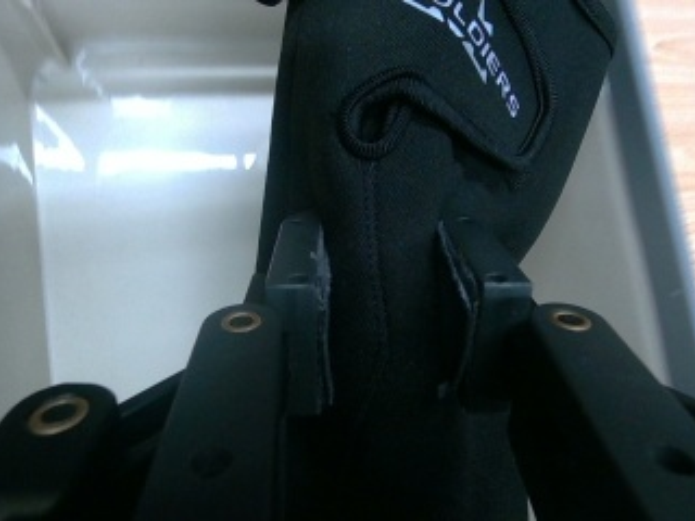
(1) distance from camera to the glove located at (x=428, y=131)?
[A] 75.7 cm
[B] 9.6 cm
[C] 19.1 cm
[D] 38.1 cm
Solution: B
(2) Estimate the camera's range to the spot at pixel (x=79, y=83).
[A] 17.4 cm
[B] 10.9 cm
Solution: A
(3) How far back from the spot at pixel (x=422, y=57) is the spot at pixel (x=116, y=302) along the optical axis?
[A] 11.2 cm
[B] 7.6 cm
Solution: B
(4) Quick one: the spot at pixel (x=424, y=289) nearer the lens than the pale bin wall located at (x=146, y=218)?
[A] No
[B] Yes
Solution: B
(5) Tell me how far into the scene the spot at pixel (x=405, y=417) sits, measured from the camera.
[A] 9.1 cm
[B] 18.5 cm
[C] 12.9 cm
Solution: A
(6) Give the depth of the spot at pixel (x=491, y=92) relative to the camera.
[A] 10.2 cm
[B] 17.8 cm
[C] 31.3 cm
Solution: A
